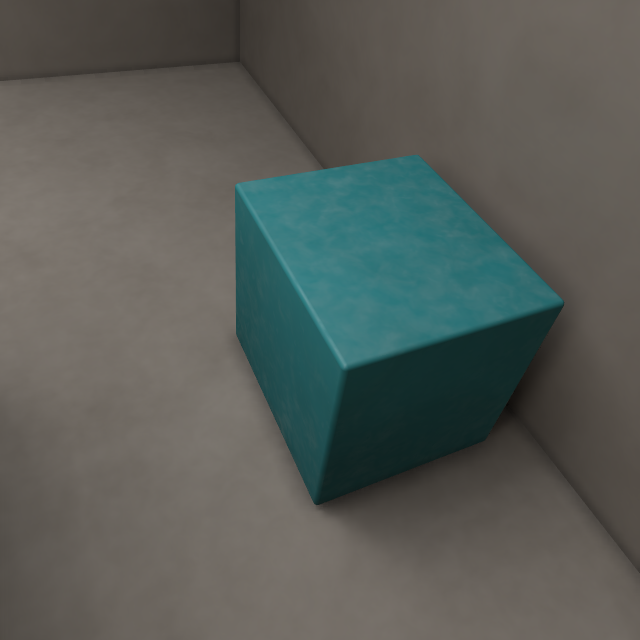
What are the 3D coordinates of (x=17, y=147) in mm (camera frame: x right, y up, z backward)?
(-1085, 619, -2042)

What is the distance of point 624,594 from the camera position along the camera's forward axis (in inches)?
45.82

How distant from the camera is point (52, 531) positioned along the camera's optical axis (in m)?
1.134

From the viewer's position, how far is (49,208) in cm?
182.5

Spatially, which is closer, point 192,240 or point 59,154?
point 192,240

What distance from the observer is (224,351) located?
4.904 feet

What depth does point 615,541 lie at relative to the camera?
4.065ft

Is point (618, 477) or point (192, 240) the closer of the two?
point (618, 477)

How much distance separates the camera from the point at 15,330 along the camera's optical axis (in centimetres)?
147.2

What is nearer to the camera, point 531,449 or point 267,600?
point 267,600

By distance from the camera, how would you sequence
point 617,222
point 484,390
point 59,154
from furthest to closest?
1. point 59,154
2. point 484,390
3. point 617,222

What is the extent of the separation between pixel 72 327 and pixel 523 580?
123.0 cm

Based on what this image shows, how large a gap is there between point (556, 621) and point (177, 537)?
2.515 feet

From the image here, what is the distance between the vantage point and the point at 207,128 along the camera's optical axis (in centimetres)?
226.9

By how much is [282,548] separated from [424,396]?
1.414ft

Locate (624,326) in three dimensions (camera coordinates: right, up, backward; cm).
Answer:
(58.0, -1.2, -108.5)

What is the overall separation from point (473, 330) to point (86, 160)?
1.633 m

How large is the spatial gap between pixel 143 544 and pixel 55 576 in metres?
0.164

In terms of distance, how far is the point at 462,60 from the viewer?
131.7cm

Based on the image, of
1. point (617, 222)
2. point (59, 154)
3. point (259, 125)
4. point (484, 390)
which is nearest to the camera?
point (617, 222)

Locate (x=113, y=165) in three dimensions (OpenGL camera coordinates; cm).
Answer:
(-73.5, 55.0, -202.6)

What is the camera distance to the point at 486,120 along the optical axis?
129.3 cm

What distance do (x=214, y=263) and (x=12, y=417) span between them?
69.5cm
